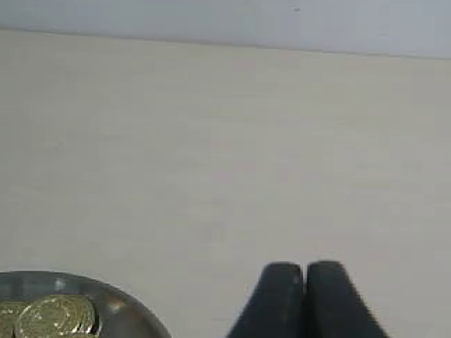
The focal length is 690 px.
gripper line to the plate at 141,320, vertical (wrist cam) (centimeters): 16 down
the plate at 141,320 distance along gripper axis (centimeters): 22
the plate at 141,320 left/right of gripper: left
